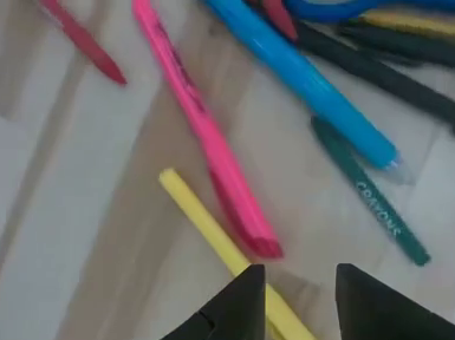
Sweeping your gaze from the left side of the picture, which of the pink pen at (205,138) or the yellow pen at (288,325) would you notice later?
the yellow pen
If the wrist camera were rolled a half turn about its viewing axis before the shot, which side of the pink pen at (205,138) would the blue pen at (298,79) appear on, left or right?
left
Pulling the blue pen at (298,79) toward the side edge of the photo it's farthest from: left or right?
left
Measuring in pixels up from the bottom edge of the photo, is the pink pen at (205,138) at a greater height than the blue pen at (298,79)?
no
